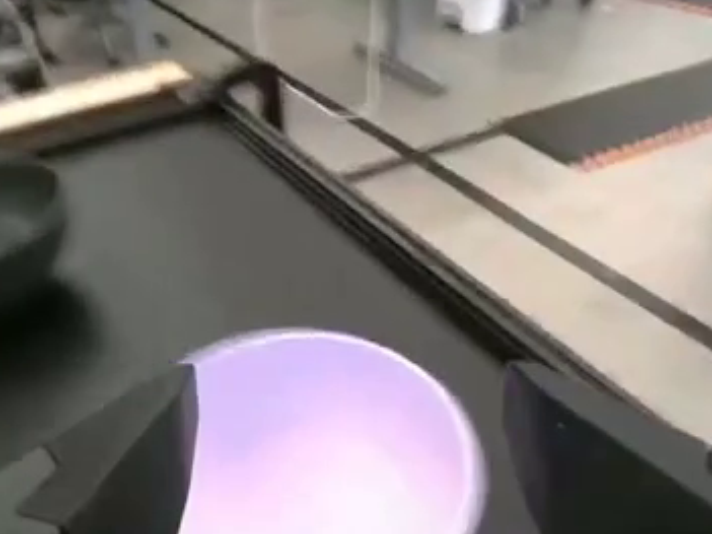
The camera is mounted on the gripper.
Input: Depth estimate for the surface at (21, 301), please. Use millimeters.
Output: From the viewpoint of this photo, the surface at (21, 301) is 447 millimeters away.
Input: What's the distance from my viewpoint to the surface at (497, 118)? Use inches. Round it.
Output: The range from the camera to the surface at (497, 118) is 109 inches.
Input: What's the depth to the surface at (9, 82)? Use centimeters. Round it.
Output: In camera coordinates, the surface at (9, 82) has a depth of 246 centimeters.
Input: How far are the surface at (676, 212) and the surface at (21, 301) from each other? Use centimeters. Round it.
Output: The actual distance between the surface at (676, 212) and the surface at (21, 301) is close to 216 centimeters.
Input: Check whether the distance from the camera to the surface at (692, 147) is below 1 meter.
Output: no
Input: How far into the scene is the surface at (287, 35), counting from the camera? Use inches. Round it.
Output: The distance from the camera to the surface at (287, 35) is 141 inches.
